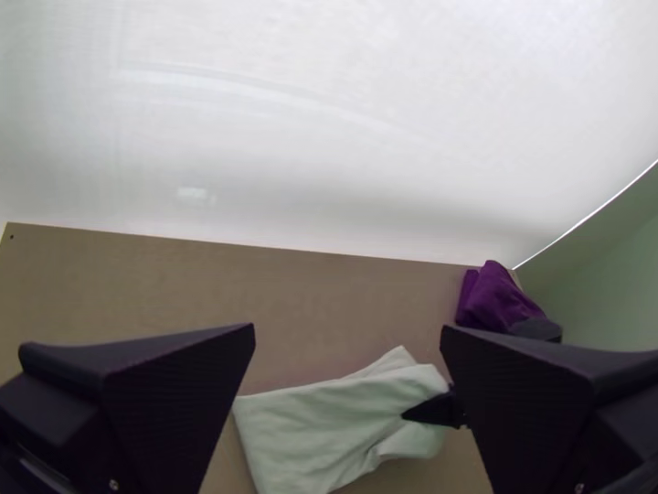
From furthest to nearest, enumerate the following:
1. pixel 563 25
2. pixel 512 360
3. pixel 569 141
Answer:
pixel 569 141 > pixel 563 25 > pixel 512 360

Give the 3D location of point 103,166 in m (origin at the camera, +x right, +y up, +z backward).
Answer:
(-0.324, 0.116, -0.357)

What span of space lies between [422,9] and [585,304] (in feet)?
6.279

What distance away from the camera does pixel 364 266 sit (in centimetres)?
58.3

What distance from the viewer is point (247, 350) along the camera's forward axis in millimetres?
99

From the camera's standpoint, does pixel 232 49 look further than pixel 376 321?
No

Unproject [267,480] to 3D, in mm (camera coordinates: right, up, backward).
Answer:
(-83, -293, -313)

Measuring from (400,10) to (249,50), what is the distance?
170 mm

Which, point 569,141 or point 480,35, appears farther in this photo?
point 569,141

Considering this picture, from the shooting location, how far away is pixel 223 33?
0.259 meters

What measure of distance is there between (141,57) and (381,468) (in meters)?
0.618

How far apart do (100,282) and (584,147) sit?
3.123 ft

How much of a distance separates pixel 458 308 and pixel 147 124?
2.147 ft

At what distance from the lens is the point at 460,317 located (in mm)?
600

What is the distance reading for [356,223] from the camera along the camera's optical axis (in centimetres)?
62.3

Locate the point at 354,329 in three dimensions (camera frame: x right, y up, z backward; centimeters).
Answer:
(4.0, -13.5, -50.1)

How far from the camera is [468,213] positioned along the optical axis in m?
0.663

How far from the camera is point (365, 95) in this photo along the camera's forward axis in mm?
369

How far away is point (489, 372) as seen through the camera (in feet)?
0.239

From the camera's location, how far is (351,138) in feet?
1.415

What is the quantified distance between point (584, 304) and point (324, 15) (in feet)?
6.542

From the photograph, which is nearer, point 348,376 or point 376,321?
point 348,376

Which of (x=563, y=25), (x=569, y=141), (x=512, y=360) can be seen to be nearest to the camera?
(x=512, y=360)
